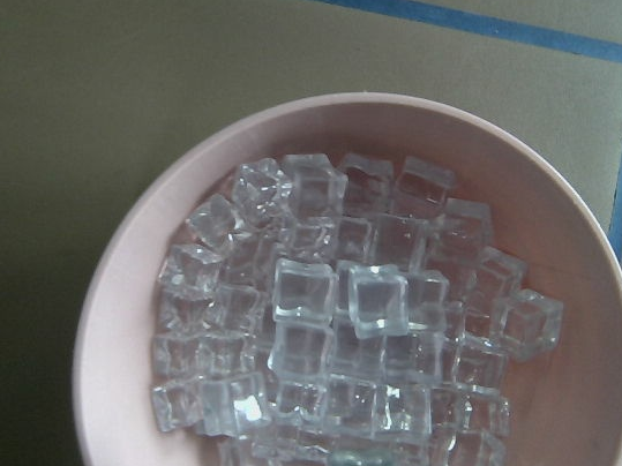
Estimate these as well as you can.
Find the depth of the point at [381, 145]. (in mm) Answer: around 225 millimetres
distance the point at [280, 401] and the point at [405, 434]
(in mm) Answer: around 57 millimetres
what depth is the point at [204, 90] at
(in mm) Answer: around 275 millimetres
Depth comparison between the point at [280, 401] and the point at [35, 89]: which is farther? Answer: the point at [35, 89]
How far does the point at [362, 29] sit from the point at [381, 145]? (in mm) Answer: around 90 millimetres
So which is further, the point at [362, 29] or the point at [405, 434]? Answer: the point at [362, 29]
